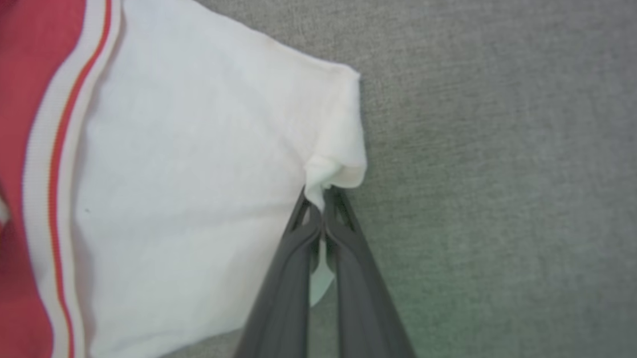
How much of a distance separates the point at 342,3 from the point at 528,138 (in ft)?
0.26

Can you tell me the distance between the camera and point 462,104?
0.310ft

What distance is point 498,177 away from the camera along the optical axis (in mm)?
93

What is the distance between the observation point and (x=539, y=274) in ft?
0.30

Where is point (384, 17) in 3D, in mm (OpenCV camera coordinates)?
(23, -57, 97)

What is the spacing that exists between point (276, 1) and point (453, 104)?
0.242ft

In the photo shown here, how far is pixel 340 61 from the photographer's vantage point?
9.8 cm

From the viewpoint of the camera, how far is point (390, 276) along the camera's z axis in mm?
98

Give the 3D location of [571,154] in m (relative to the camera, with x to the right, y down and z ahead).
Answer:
(0.086, -0.008, 0.091)

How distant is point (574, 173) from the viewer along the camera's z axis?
0.299ft

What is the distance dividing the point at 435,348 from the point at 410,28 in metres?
0.11

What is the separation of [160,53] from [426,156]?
0.11 metres

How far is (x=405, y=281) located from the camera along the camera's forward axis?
3.82 inches

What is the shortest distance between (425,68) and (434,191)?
43 millimetres

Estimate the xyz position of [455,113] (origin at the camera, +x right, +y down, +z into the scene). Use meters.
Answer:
(0.047, -0.023, 0.095)

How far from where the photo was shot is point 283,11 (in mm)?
100

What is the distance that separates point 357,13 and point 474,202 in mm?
78

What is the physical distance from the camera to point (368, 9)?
0.10 meters
